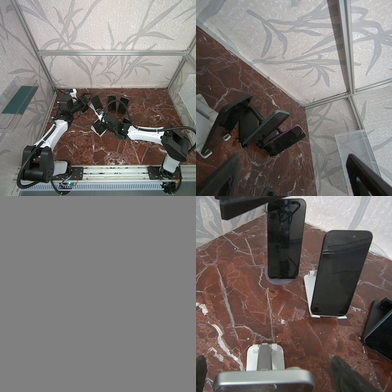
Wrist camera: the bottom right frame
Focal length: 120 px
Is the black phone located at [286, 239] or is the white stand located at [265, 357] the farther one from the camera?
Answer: black phone
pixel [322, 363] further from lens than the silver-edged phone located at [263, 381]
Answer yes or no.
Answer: Yes.
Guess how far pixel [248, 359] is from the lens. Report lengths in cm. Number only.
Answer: 21.1
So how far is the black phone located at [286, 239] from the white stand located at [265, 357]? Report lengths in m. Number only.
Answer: 0.208
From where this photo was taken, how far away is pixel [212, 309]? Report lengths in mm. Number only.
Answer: 253
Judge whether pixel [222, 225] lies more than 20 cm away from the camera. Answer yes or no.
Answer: Yes.
